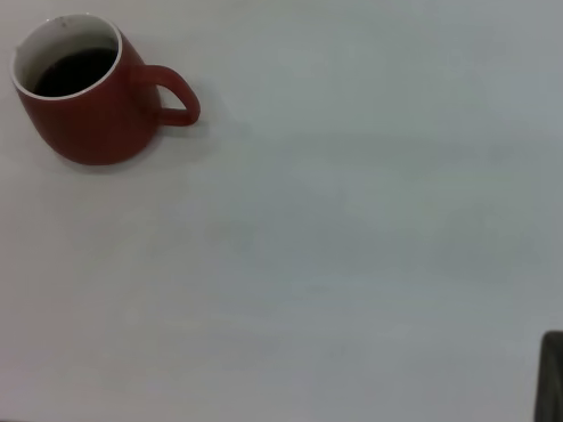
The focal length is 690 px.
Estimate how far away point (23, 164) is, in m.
0.572
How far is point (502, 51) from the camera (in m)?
0.634
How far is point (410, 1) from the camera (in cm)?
66.6
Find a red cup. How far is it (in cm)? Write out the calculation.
Pixel: (92, 115)
Endpoints: (63, 16), (138, 153)
Apparent size = sqrt((138 - 63)**2 + (153 - 16)**2) = 156 px
True size ~ 11.8 cm
Distance from the camera = focal length * true size / apparent size = 690 * 11.8 / 156 = 52.2 cm
